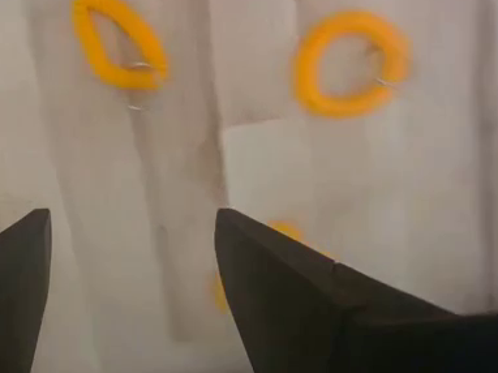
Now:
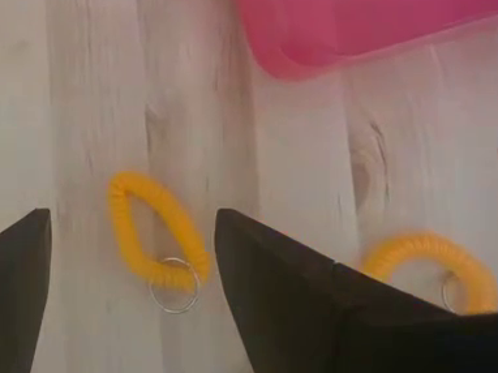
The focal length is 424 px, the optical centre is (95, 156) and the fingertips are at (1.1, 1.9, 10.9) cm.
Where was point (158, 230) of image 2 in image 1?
[121, 38]
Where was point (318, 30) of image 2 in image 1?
out of view
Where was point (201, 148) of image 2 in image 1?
out of view
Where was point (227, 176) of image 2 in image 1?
out of view
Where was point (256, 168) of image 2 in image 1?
out of view
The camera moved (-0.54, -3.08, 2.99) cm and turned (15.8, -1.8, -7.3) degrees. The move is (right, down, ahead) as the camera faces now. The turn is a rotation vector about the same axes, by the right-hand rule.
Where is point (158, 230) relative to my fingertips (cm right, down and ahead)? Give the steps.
Same point in image 1: (121, 38)
Lens distortion: small
Corrected for the turn = (121, 38) rotated by (-15.8, 1.8, 7.3) degrees = (140, 162)
Parallax in y = 162 - 230 = -68 px
Pixels from centre = 162 - 156 = 6 px
Depth = (focal length * move down - pixels from centre * move ahead) / parallax = (424 * (-3.08) - 6 * 2.99) / (-68) = (-1305.92 - 17.94) / (-68) = -1323.86 / (-68) = 19.5 cm
Right of the camera = (x - centre x) * depth / focal length = (158 - 95) * 19.5 / 424 = 2.9 cm
Down from the camera = (y - centre y) * depth / focal length = (230 - 156) * 19.5 / 424 = 3.4 cm
From the fingertips = (right, down, depth) - fingertips = (2.9, 3.4, 19.5) - (1.1, 1.9, 10.9) = (1.8, 1.5, 8.6) cm
Would closing now pinch that exact spot? no
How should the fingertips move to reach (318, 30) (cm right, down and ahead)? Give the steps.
Same point in image 1: out of view, so can't triangulate
Depth by eye ≈ 19.9 cm
Right of the camera ≈ 10.6 cm
Down from the camera ≈ -6.0 cm
From the fingertips = (right, down, depth) - fingertips = (10.6, -6.0, 19.9) - (1.1, 1.9, 10.9) = (9.5, -7.9, 9.0) cm
Would closing now pinch that exact spot? no
